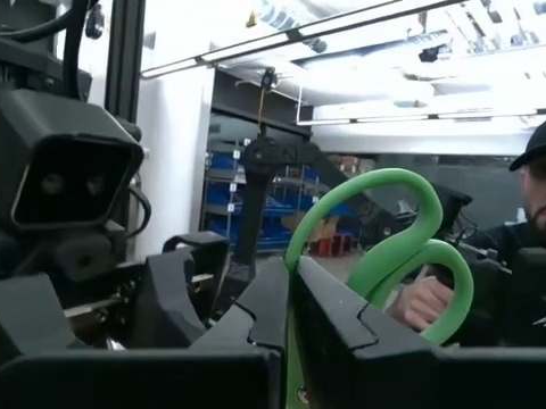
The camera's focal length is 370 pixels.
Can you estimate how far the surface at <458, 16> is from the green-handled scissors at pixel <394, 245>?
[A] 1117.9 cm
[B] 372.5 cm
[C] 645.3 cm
[B] 372.5 cm

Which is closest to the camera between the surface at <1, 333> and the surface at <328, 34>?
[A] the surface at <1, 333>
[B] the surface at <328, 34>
[A] the surface at <1, 333>

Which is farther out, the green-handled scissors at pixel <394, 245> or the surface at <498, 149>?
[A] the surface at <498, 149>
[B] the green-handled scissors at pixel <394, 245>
[A] the surface at <498, 149>

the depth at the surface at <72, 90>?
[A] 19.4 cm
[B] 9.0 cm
[A] 19.4 cm

